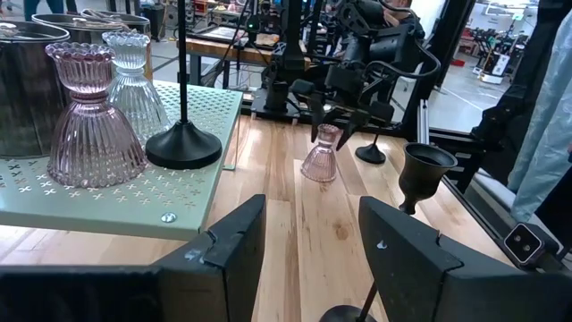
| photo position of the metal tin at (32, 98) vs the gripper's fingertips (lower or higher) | higher |
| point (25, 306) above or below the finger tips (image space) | below |
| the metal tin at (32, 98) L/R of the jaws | left |
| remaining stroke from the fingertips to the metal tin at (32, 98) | 0.121 m |
